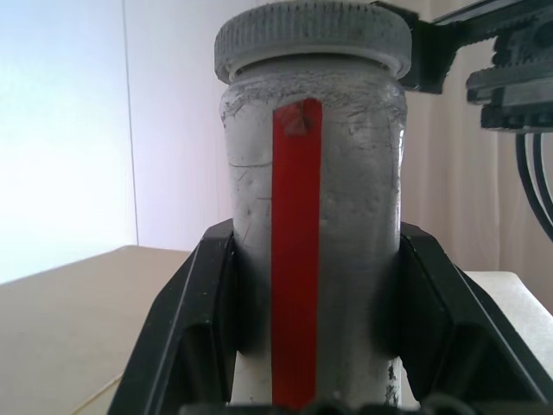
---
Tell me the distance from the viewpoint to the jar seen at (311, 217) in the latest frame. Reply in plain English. It's about 6.6 centimeters away.
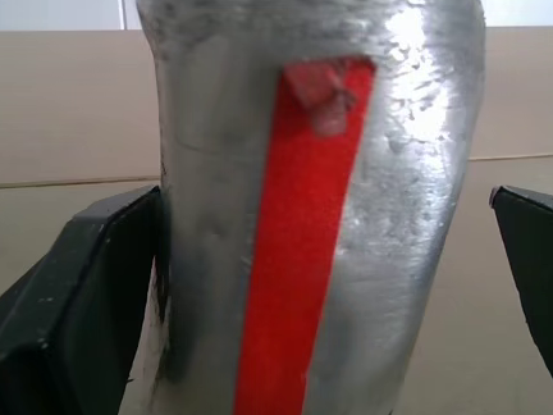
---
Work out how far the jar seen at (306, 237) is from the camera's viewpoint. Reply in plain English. Close to 6.6 centimeters.
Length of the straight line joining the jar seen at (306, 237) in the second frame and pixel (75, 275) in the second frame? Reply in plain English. It's about 3.0 centimeters.
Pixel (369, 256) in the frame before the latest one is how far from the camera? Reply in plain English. 6.9 centimeters.
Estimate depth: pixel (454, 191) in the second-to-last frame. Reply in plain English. 85.7 centimeters, roughly.
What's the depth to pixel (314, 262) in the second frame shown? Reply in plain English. I'd say 6.7 centimeters.
